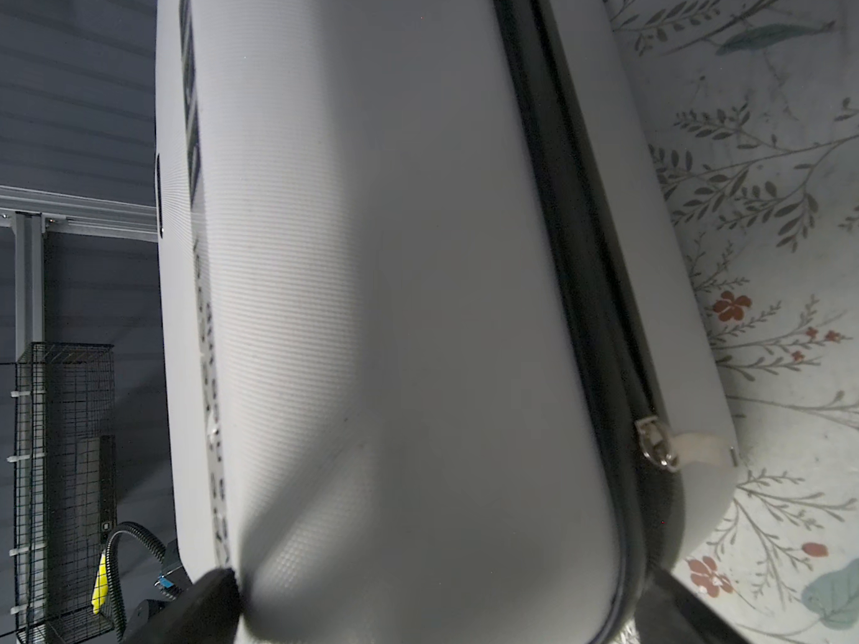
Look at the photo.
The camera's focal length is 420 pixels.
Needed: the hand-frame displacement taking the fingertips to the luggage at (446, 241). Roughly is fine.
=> right 0 inches, then up 3 inches, then forward 1 inch
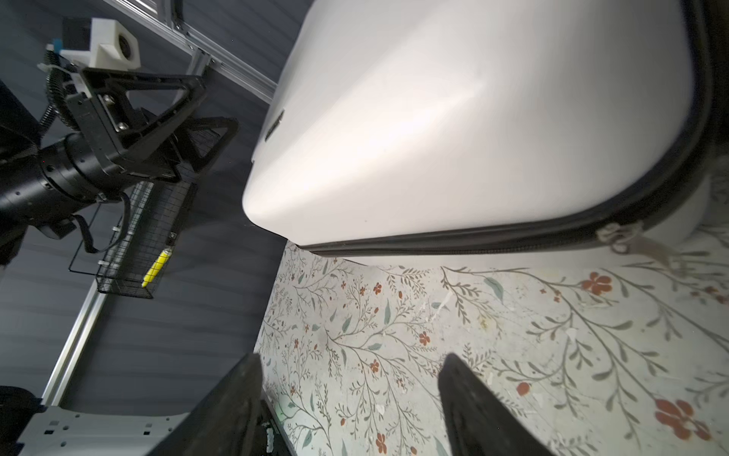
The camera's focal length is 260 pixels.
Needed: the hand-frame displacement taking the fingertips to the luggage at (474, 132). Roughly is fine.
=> right 1 inch, then up 3 inches, then forward 1 inch
